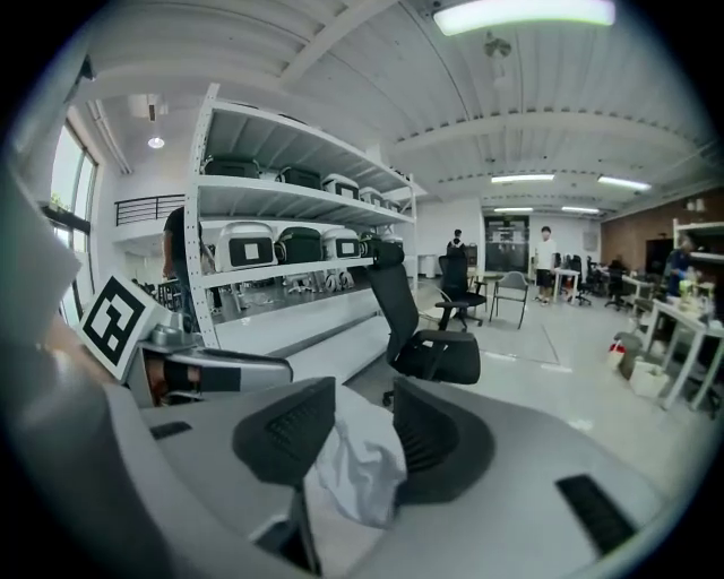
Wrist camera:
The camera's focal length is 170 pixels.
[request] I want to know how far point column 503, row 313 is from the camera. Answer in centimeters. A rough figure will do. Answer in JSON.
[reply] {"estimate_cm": 236}
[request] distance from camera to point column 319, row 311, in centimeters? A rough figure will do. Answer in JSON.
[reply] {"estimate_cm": 126}
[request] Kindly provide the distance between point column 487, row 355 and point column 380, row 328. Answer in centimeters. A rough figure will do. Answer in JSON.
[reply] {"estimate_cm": 120}
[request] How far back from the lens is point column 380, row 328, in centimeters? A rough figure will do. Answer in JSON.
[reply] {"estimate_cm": 196}
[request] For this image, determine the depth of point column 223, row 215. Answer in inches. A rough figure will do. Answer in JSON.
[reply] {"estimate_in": 37}
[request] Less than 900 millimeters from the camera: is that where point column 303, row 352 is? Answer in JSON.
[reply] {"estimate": false}
